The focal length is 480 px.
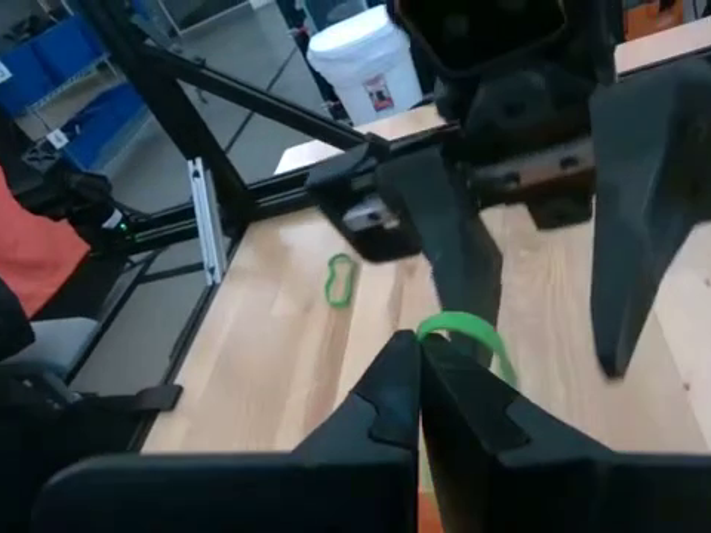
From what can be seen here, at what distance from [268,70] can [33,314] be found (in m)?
2.377

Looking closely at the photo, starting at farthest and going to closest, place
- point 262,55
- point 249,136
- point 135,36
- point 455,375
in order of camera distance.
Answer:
point 262,55 > point 249,136 > point 135,36 > point 455,375

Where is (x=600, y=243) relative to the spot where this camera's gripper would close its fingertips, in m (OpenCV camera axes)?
(0.047, -0.025, 0.011)

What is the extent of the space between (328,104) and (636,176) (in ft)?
8.782

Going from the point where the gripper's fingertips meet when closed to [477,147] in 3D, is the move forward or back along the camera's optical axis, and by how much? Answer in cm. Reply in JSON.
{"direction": "forward", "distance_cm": 6.4}

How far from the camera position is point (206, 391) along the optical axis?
17.38 inches

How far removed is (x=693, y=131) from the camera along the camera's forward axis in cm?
12.4

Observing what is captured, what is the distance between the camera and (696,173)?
0.132 metres

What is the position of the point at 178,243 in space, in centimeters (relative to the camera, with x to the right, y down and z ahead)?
(-24.9, -3.2, 68.8)

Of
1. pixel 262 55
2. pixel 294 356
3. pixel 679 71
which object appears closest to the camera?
pixel 679 71

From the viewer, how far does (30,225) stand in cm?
206.1

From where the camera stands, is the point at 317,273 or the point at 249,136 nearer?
the point at 317,273

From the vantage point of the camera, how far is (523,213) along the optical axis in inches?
17.26

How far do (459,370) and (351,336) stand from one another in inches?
13.27

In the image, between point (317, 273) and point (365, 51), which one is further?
point (365, 51)

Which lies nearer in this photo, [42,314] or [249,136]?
[42,314]

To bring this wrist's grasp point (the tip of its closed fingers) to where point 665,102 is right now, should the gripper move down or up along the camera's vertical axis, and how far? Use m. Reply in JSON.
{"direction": "up", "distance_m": 0.062}

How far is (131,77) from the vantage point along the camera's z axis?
1.686ft

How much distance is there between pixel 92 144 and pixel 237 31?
2.145m

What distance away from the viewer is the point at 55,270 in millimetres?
2135

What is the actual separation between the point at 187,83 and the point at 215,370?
31.7 cm

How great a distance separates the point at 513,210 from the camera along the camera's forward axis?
1.469 ft

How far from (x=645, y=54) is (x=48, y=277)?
229.6 centimetres

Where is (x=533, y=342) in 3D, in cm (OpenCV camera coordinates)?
(12.7, 5.4, 33.7)

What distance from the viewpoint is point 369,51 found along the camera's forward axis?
2.083 metres

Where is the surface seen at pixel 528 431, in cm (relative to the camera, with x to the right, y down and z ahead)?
(2.3, 2.2, 6.2)

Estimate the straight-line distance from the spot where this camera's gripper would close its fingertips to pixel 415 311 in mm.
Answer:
301
